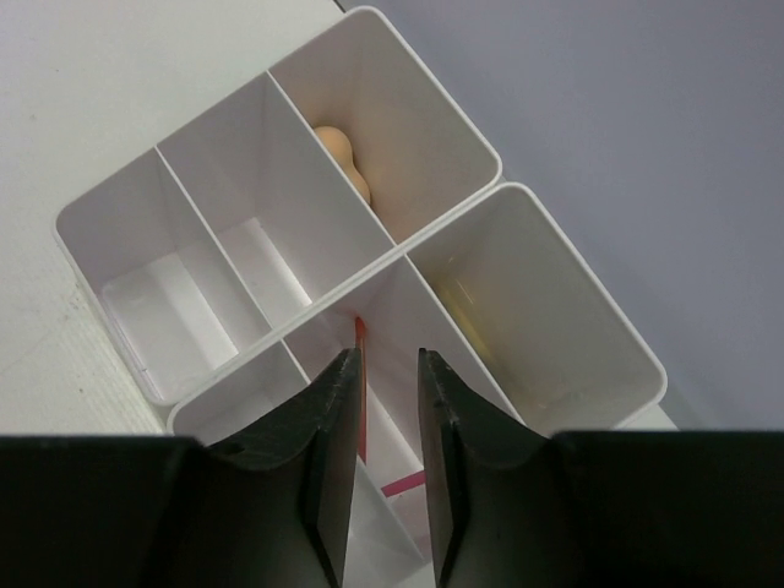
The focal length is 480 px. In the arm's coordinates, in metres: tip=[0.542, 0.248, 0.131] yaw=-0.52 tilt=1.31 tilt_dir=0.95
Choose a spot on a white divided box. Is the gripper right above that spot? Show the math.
White divided box: at (576, 355)
Spot straight below the gripper: (317, 423)
Gap right in the picture ≈ 0.087 m
Gap up in the picture ≈ 0.014 m
Picture right, in the arm's axes = (cos(yaw), sin(yaw)) = (cos(-0.52), sin(-0.52)) = (0.868, -0.497)
Picture up, in the arm's axes = (-sin(yaw), cos(yaw)) = (0.497, 0.868)
Move = gap right × picture right + gap up × picture up = 0.087 × (0.868, -0.497) + 0.014 × (0.497, 0.868) = (0.082, -0.031) m
New position = tip + move = (0.542, 0.248) + (0.082, -0.031) = (0.624, 0.217) m
Distance to move = √(0.082² + (-0.031)²) = 0.088 m
Lined up (within 0.02 m)? 0.088 ≥ 0.02, so no
